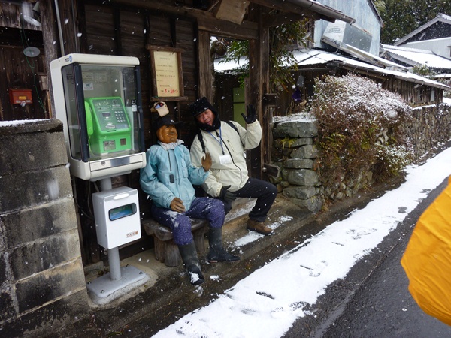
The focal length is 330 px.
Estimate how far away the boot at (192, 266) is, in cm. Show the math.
Edge pixels: (186, 244), (197, 285)
True size ≈ 34.1 cm
Size in the image = sqrt((197 - 186)^2 + (285 - 244)^2) = 42 px
Depth = focal length * true size / size in the image = 330 * 34.1 / 42 = 267.9 cm
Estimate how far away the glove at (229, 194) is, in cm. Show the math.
Edge pixels: (228, 185), (228, 202)
True size ≈ 14.8 cm
Size in the image = 202 - 185 = 17 px
Depth = focal length * true size / size in the image = 330 * 14.8 / 17 = 287.3 cm
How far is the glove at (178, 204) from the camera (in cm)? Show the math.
Edge pixels: (177, 197), (177, 212)
True size ≈ 11.3 cm
Size in the image = 212 - 197 = 15 px
Depth = focal length * true size / size in the image = 330 * 11.3 / 15 = 248.6 cm
